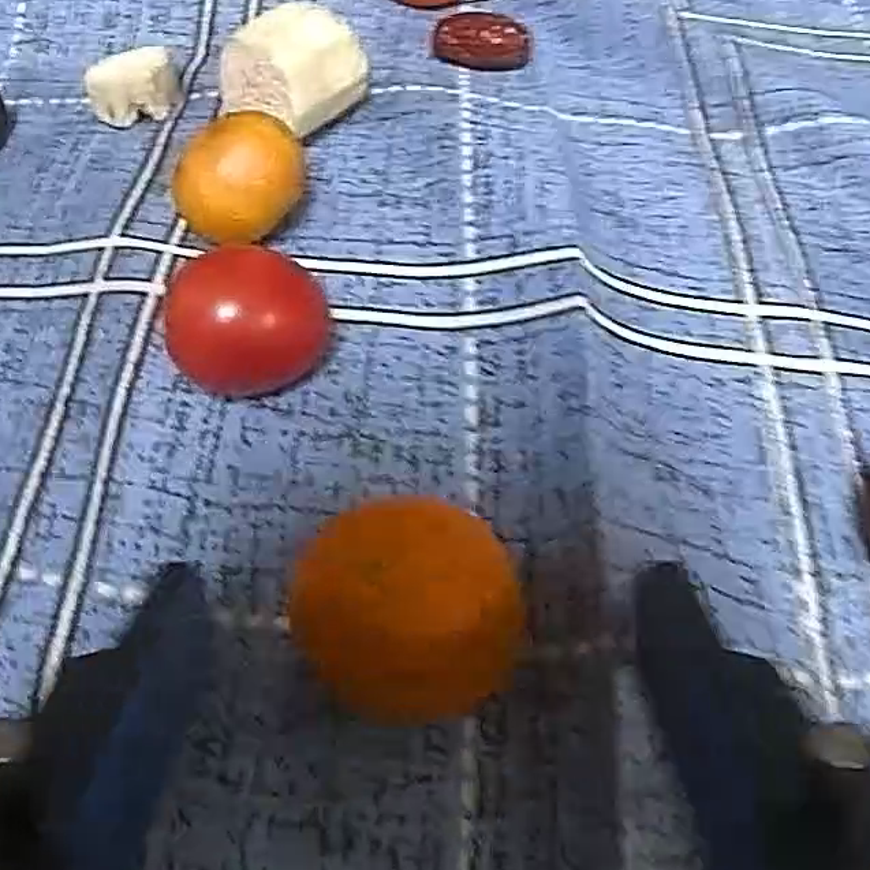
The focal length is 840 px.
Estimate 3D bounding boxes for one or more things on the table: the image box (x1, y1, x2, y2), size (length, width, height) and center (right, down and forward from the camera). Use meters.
1. red tomato: [163, 244, 331, 397]; [0.031, 0.022, 0.024]; [-0.036, -0.020, 0.161] m

